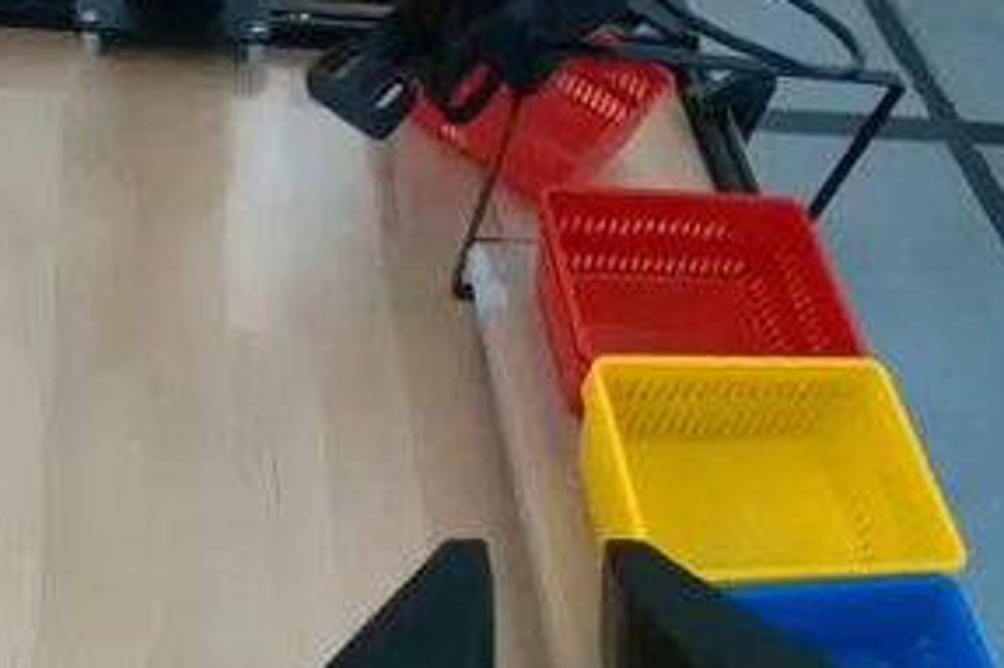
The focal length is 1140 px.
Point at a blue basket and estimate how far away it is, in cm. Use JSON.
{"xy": [890, 627], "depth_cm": 50.0}
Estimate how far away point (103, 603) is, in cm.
53.3
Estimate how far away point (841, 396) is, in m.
0.557
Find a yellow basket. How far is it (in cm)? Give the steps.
Location: (757, 470)
Edge pixels: (582, 470), (928, 470)
Span in pixels = 928 - 582 = 346 px
Real span ≈ 16.3 cm
Depth = focal length · real span / span in pixels = 1140 · 16.3 / 346 = 53.7 cm
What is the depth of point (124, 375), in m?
0.608
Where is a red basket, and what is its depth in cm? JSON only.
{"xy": [680, 274], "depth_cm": 63.5}
